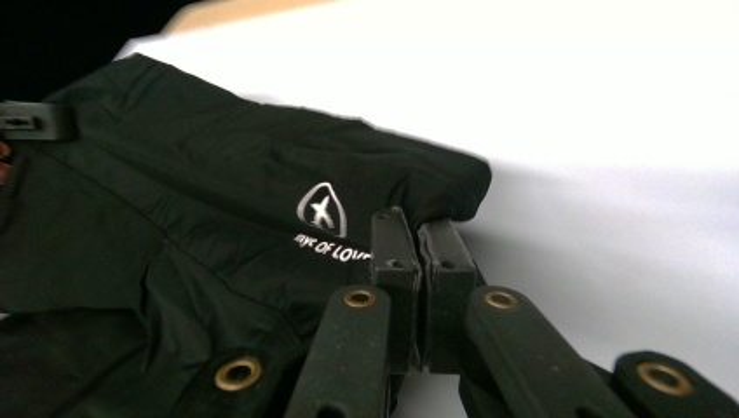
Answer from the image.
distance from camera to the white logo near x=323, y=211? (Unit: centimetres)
Roughly 16.7 cm.
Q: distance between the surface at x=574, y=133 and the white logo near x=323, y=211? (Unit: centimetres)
I'd say 11.7 cm.
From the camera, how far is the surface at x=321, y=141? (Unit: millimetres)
Looks like 191 mm.
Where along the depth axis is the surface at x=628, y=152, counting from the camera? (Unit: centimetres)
It's 15.3 cm away.
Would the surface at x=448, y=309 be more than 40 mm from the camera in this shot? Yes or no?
yes
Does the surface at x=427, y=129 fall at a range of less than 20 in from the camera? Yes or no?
yes
